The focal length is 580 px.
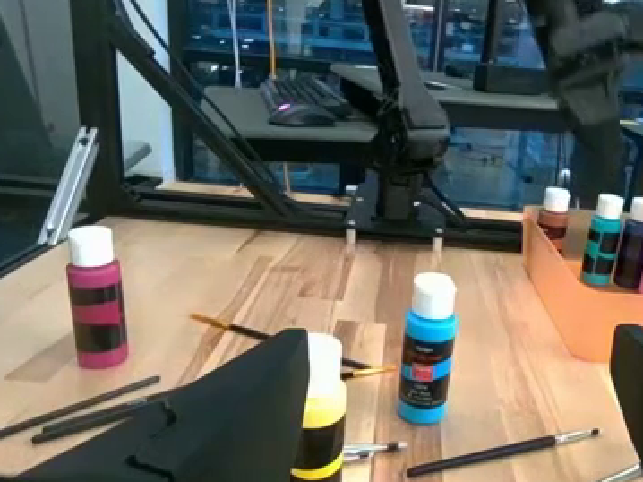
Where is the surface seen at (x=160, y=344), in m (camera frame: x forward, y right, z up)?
(0.482, -0.125, -0.082)

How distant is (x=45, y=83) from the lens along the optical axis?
1831 mm

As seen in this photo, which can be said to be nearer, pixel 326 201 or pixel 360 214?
pixel 360 214

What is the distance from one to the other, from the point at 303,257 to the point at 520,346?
0.274 metres

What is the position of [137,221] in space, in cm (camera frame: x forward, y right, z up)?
(76.7, -22.5, 2.4)

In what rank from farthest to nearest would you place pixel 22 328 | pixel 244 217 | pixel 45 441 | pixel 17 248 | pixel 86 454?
1. pixel 244 217
2. pixel 17 248
3. pixel 22 328
4. pixel 45 441
5. pixel 86 454

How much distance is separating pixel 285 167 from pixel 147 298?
0.590 metres

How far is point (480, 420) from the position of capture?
389 millimetres

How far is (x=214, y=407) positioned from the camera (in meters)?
0.075

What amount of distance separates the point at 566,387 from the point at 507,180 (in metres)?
3.163

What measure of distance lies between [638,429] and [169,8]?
11.360 feet

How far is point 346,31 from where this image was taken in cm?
325.9

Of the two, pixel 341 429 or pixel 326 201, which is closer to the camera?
pixel 341 429

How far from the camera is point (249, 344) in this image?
1.585 feet

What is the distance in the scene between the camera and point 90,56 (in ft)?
2.335

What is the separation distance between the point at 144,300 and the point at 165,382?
141 mm

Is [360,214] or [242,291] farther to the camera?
[360,214]

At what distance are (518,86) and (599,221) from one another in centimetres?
80.8

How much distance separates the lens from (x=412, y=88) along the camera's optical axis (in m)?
0.684

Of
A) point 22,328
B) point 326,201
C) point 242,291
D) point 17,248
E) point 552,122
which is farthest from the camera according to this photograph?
point 552,122

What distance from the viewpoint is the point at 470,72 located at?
1488 millimetres

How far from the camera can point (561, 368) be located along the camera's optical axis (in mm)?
452

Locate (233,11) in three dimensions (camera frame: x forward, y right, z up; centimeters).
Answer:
(333.8, -47.3, 127.2)
